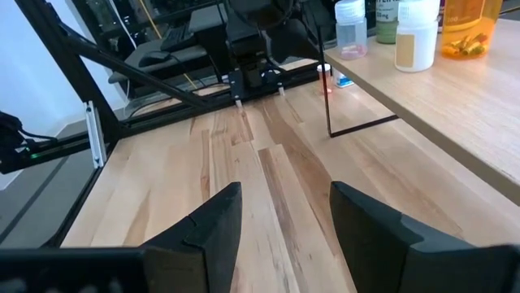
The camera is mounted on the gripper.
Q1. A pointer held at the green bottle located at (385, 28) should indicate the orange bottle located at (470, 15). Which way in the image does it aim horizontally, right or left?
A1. right

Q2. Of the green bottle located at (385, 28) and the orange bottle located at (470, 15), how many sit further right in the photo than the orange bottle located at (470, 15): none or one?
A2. none

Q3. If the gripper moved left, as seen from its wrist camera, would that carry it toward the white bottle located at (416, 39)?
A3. no

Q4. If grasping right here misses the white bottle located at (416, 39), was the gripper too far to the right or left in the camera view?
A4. left

